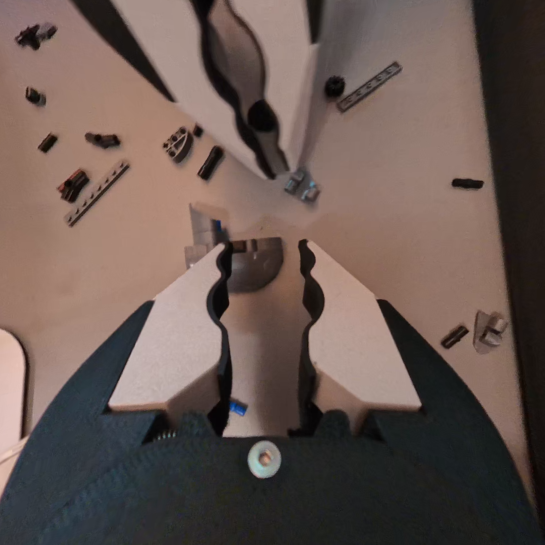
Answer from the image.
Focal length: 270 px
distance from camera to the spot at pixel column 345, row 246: 179 mm.
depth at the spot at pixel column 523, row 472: 155 mm.
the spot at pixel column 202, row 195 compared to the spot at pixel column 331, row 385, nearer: The spot at pixel column 331, row 385.
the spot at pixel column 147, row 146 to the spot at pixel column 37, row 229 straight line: 108 mm.
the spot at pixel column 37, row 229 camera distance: 206 mm.
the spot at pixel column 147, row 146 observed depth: 202 mm.
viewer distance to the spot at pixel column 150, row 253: 194 mm.
